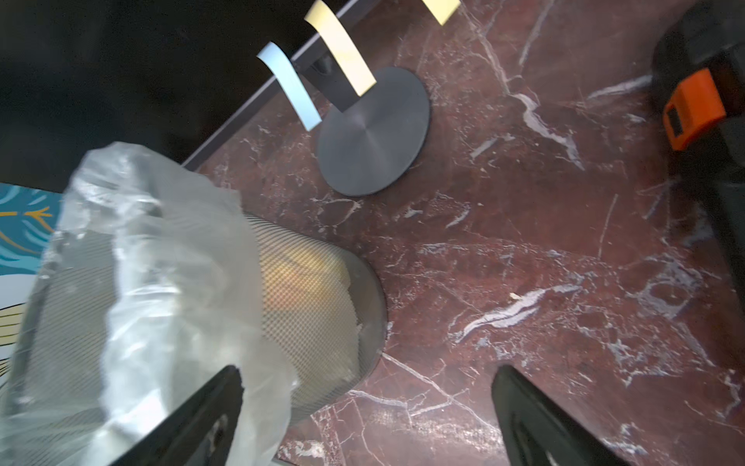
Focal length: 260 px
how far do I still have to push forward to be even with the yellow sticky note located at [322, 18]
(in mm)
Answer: Roughly 209 mm ahead of the tips.
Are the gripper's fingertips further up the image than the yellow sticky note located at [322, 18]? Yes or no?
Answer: No.
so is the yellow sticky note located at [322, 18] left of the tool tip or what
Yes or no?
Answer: Yes.
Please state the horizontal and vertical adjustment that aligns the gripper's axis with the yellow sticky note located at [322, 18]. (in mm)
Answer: Shift 40 mm left and 138 mm up.
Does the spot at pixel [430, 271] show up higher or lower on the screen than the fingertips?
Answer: In the image, the spot at pixel [430, 271] appears higher than the fingertips.
